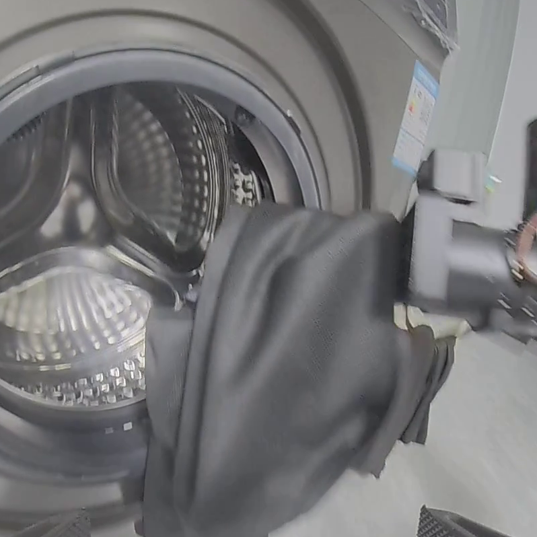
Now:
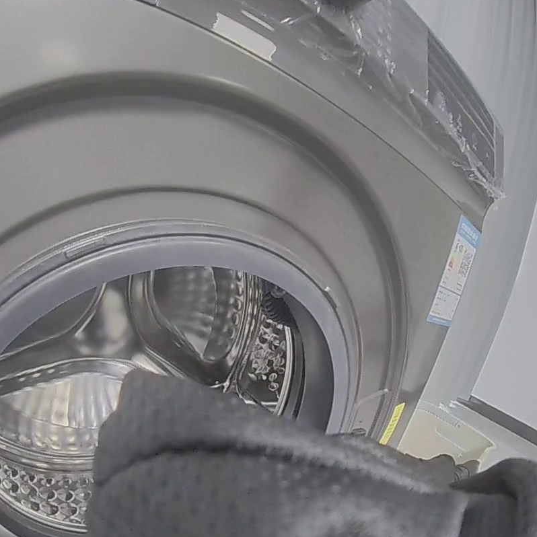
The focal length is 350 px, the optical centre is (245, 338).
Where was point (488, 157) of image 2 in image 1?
[439, 8]
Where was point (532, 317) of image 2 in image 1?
[501, 207]
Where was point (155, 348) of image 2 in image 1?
[128, 237]
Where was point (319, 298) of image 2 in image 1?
[283, 122]
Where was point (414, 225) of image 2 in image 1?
[370, 61]
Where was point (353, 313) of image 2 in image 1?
[319, 146]
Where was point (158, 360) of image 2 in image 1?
[132, 250]
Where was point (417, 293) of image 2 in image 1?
[379, 131]
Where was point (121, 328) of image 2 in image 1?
[90, 219]
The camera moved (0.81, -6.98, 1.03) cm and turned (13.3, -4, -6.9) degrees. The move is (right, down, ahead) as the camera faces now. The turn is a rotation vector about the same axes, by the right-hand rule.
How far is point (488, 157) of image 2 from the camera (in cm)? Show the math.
Same point in image 1: (439, 8)
Lens distortion: too large to triangulate
Depth by eye: about 31.4 cm
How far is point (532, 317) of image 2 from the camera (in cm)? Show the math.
Same point in image 1: (501, 207)
Lens distortion: too large to triangulate
Depth by eye: about 189.0 cm
